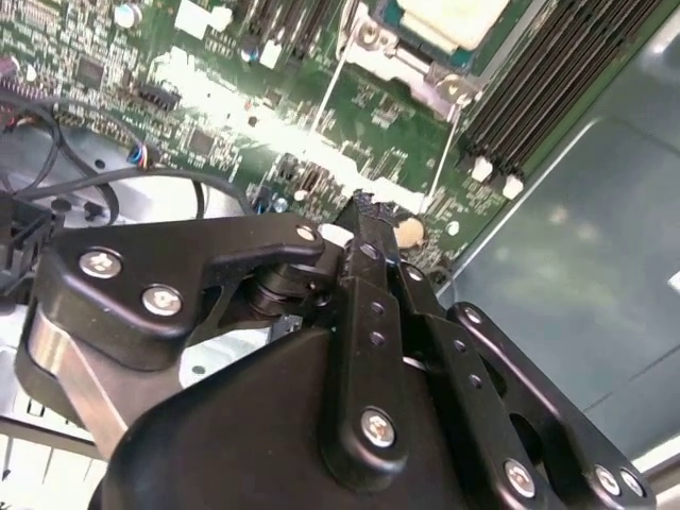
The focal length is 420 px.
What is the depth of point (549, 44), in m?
0.19
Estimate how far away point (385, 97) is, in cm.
20.6
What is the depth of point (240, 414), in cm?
6.1
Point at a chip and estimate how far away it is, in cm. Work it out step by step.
Position in the image: (90, 71)
Opposite edges: (87, 87), (92, 61)
Size in pixels = sqrt((92 - 87)^2 + (87 - 61)^2) = 26 px
Real size ≈ 1.3 cm
Depth = focal length * real size / size in pixels = 420 * 1.3 / 26 = 21.0 cm
